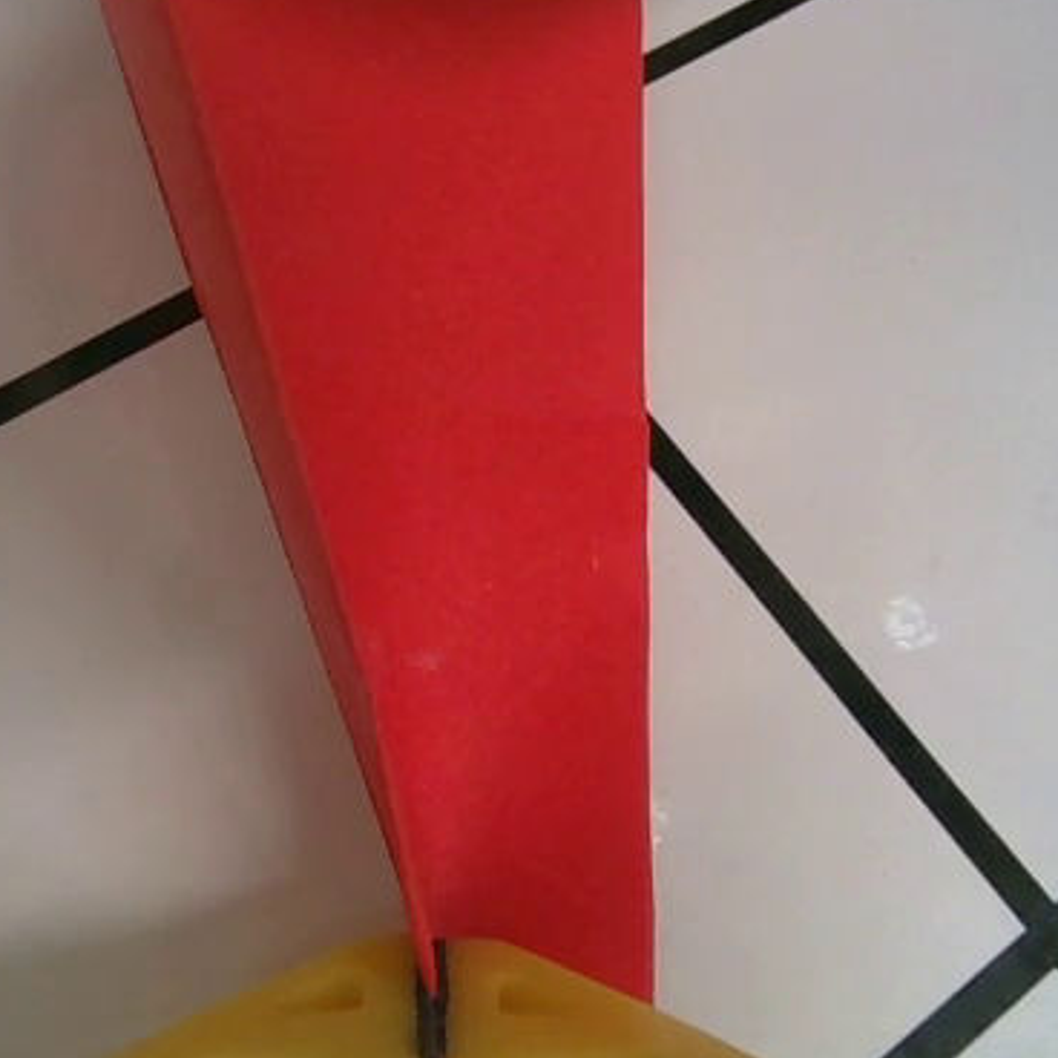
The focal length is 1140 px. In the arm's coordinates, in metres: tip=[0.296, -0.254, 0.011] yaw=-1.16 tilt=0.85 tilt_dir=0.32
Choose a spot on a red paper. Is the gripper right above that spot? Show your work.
Red paper: at (452, 320)
Where the gripper would land: (428, 1000)
Gap right in the picture: about 0.002 m
Gap up in the picture: about 0.064 m
Picture right, in the arm's axes = (cos(yaw), sin(yaw)) = (cos(-1.16), sin(-1.16)) = (0.399, -0.917)
Picture up, in the arm's axes = (-sin(yaw), cos(yaw)) = (0.917, 0.399)
Move = gap right * picture right + gap up * picture up = 0.002 * (0.399, -0.917) + 0.064 * (0.917, 0.399) = (0.059, 0.024) m
Target = tip + move = (0.296, -0.254) + (0.059, 0.024) = (0.355, -0.230) m
Distance to move = sqrt(0.059^2 + 0.024^2) = 0.064 m
Lined up (within 0.02 m)? 0.064 >= 0.02, so no
